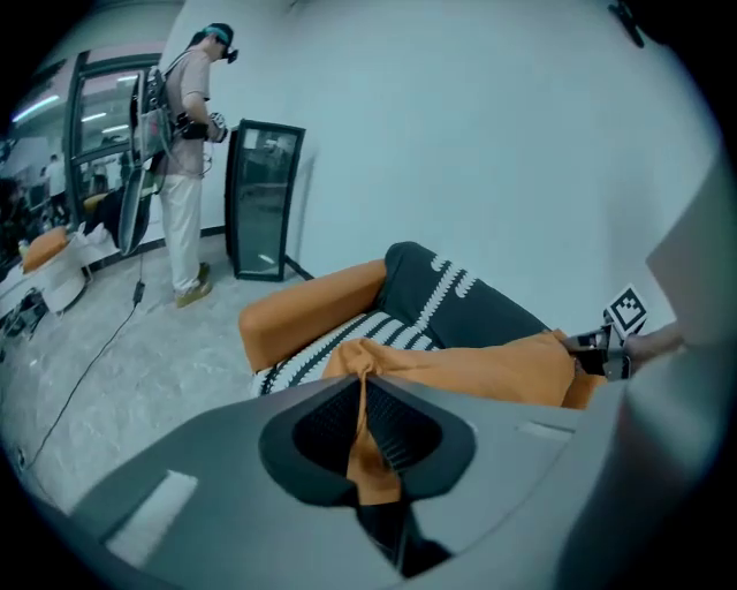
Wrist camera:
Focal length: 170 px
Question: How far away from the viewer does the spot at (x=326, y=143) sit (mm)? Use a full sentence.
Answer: Looking through the camera, the spot at (x=326, y=143) is about 817 mm away.

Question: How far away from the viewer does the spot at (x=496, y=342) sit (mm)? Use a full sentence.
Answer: Looking through the camera, the spot at (x=496, y=342) is about 548 mm away.

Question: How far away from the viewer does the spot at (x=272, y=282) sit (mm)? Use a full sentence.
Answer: Looking through the camera, the spot at (x=272, y=282) is about 1215 mm away.

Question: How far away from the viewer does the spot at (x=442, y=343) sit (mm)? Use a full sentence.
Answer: Looking through the camera, the spot at (x=442, y=343) is about 664 mm away.

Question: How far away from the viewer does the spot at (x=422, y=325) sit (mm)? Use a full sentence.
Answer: Looking through the camera, the spot at (x=422, y=325) is about 693 mm away.

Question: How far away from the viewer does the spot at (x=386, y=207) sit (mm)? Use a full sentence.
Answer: Looking through the camera, the spot at (x=386, y=207) is about 756 mm away.

